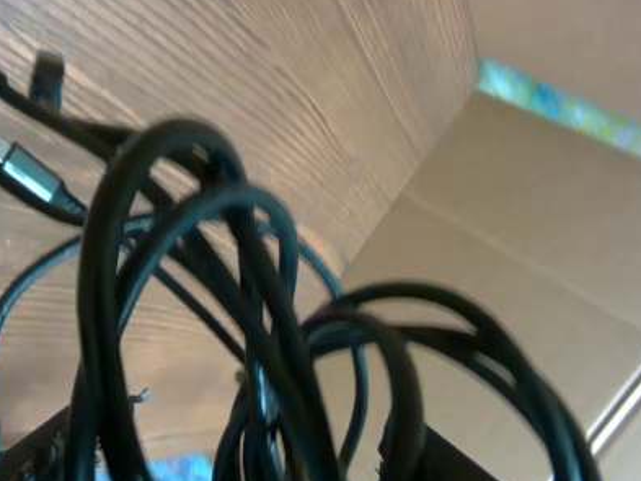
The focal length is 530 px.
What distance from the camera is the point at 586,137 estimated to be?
0.868 m

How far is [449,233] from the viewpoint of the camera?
2.944 ft

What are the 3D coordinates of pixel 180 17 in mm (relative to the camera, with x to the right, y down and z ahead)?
(-110, -174, 403)

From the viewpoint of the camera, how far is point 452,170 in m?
0.923

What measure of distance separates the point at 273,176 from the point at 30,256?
29.3 centimetres

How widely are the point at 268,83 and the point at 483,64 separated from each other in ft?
1.661

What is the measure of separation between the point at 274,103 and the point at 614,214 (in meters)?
0.555

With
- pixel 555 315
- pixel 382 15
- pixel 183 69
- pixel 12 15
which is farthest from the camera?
pixel 555 315

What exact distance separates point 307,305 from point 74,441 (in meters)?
0.821

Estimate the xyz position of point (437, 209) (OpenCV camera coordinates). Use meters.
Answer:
(0.189, -0.051, 0.914)

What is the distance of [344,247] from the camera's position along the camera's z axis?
34.78 inches

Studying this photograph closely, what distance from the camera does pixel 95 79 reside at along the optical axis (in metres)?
0.373

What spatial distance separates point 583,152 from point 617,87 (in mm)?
132

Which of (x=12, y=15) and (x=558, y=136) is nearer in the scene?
(x=12, y=15)

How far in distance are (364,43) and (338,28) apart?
61 millimetres

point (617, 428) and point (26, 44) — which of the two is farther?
point (617, 428)

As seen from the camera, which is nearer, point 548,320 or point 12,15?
point 12,15

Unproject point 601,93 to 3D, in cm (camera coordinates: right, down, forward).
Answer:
(38.0, -20.1, 78.7)

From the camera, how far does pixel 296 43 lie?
1.728ft

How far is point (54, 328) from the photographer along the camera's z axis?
1.544 ft

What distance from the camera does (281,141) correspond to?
594 mm

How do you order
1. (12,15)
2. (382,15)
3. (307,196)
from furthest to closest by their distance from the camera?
(307,196), (382,15), (12,15)

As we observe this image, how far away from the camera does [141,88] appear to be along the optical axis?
1.341 feet
